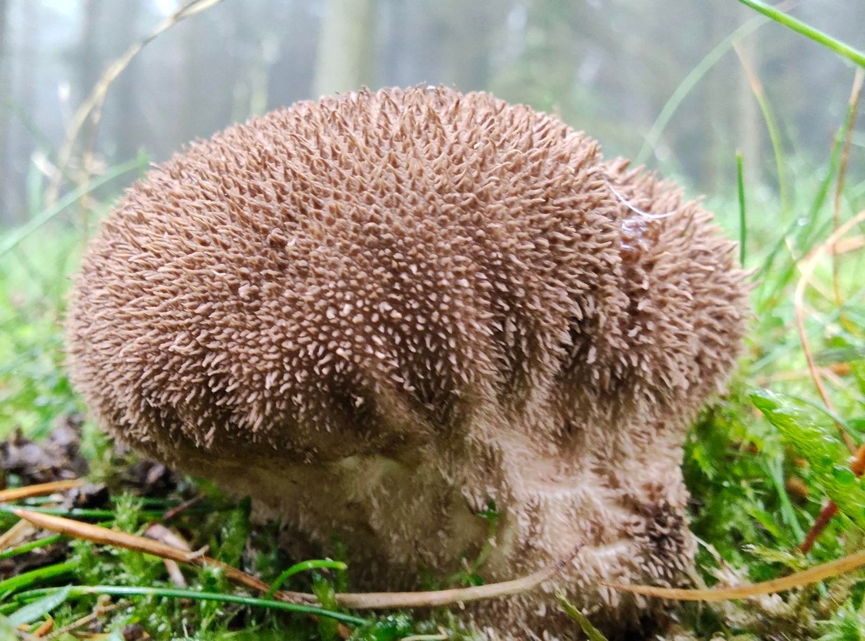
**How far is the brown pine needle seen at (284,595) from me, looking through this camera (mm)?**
62 millimetres

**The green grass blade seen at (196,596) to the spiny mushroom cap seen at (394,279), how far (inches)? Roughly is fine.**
1 inch

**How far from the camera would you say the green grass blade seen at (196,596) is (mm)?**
57 millimetres

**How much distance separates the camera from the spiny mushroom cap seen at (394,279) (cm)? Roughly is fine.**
5 centimetres

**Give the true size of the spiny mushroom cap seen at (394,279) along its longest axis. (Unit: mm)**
46 millimetres

